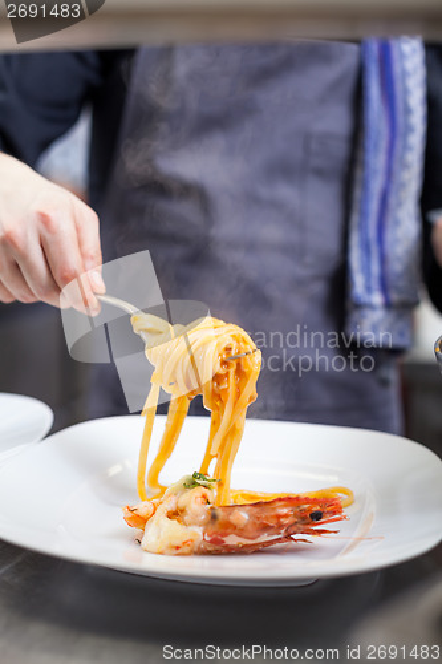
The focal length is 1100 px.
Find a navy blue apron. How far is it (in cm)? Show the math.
Pixel: (255, 211)
Edge pixels: (194, 47), (332, 421)
Span in the image = √((332 - 194)² + (421 - 47)²) = 399 px
True span ≈ 37.6 cm
Distance = focal length · true span / span in the image = 1100 · 37.6 / 399 = 103.7 cm
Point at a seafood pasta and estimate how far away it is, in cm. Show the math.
Pixel: (203, 494)
Edge pixels: (179, 327), (240, 550)
Span in the image = √((240 - 179)² + (550 - 327)²) = 231 px
True span ≈ 14.5 cm
Distance = focal length · true span / span in the image = 1100 · 14.5 / 231 = 69.0 cm
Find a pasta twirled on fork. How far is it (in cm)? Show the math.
Pixel: (194, 377)
Edge pixels: (206, 318), (217, 503)
Span in the image = √((217 - 206)² + (503 - 318)²) = 185 px
True span ≈ 11.9 cm
Distance = focal length · true span / span in the image = 1100 · 11.9 / 185 = 70.8 cm
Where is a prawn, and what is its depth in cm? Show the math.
Pixel: (227, 522)
Edge pixels: (129, 525), (347, 517)
Span in the image = √((347 - 129)² + (525 - 517)²) = 218 px
True span ≈ 12.3 cm
Distance = focal length · true span / span in the image = 1100 · 12.3 / 218 = 62.1 cm
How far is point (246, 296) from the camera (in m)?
1.020
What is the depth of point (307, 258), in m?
1.045
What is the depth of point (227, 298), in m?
1.013
